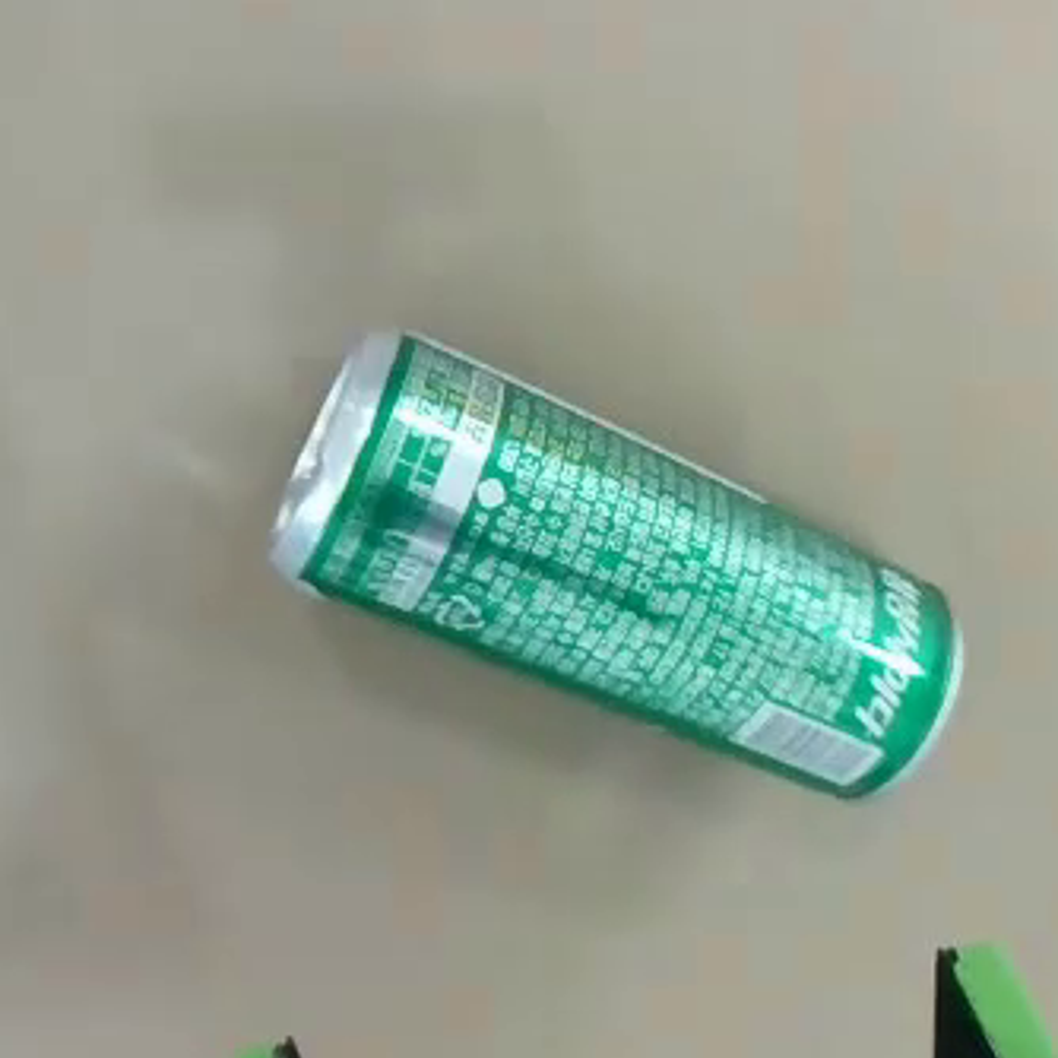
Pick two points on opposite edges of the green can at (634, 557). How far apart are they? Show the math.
Actual size ≈ 4.8 cm
Opposite edges: (575, 692), (679, 458)
Size in pixels = √((679 − 575)² + (692 − 458)²) = 256 px
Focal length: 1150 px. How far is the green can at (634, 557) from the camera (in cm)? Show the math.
Depth = focal length × actual size ÷ size in pixels = 1150 × 4.8 ÷ 256 = 21.6 cm
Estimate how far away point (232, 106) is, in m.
0.21
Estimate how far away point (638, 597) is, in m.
0.20
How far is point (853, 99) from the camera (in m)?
0.23
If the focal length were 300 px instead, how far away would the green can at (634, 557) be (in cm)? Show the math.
Depth = focal length × actual size ÷ size in pixels = 300 × 4.8 ÷ 256 = 5.6 cm
